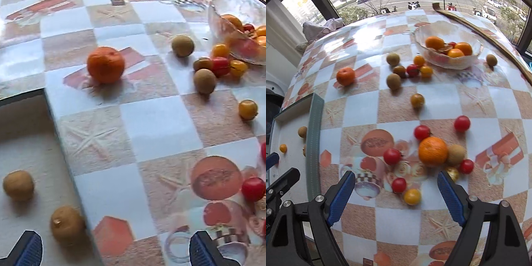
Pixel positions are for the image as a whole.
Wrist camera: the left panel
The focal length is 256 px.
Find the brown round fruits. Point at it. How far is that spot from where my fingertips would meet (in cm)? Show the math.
Where the fingertips would meet: at (114, 233), depth ≈ 13.1 cm
Brown round fruits: at (17, 185), depth ≈ 18.2 cm
Ahead = object depth − fingertip depth = 18.2 − 13.1 = 5.1 cm
Right of the fingertips ≈ -7.3 cm
Down from the fingertips ≈ -2.1 cm
Total distance = √(ahead² + right² + down²) = √(5.1² + (-7.3)² + (-2.1)²) = 9.1 cm
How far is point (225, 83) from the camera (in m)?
0.262
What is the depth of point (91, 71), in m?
0.235
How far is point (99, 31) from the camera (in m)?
0.289
